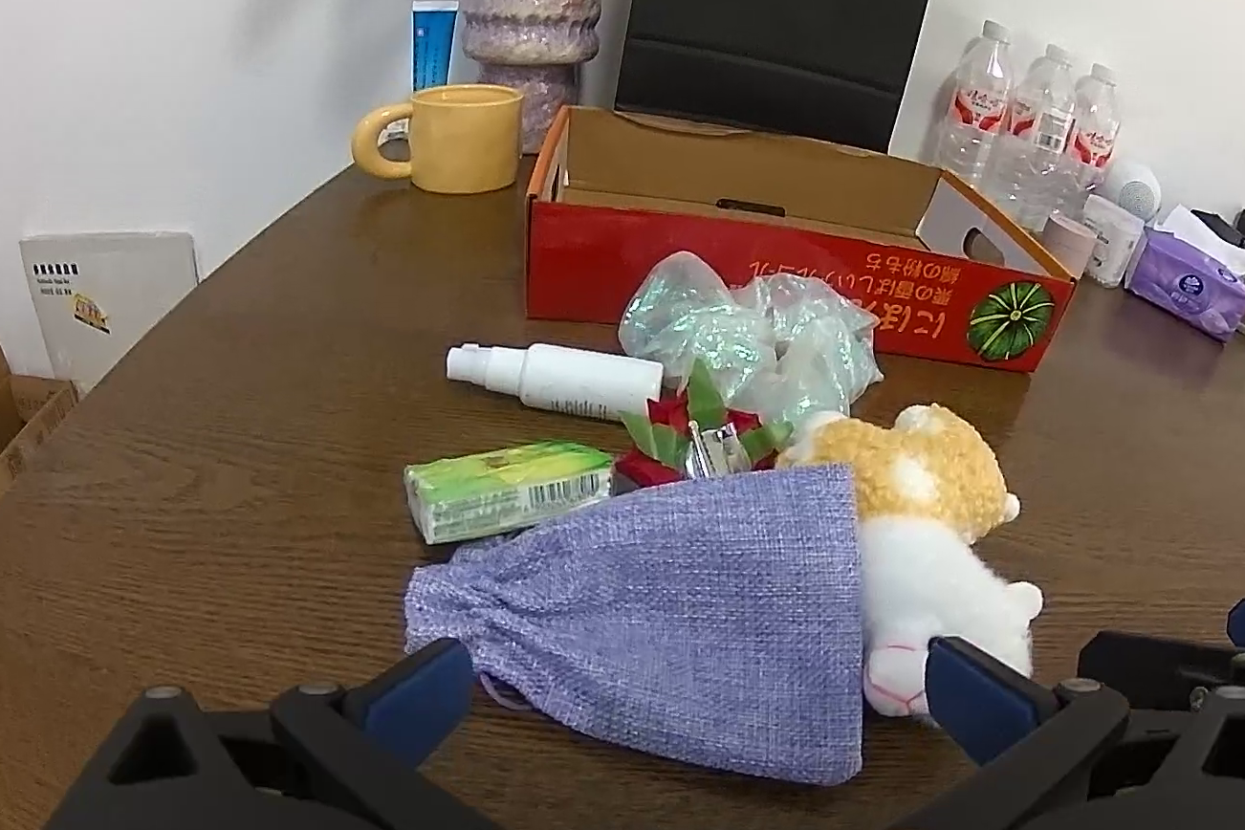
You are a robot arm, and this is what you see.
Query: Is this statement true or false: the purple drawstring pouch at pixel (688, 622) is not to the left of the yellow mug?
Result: true
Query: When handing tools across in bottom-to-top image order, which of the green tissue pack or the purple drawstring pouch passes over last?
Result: the green tissue pack
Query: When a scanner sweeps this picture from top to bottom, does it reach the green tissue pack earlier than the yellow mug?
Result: no
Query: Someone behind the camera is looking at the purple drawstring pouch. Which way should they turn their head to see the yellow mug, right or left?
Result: left
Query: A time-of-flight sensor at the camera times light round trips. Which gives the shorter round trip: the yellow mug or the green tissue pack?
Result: the green tissue pack
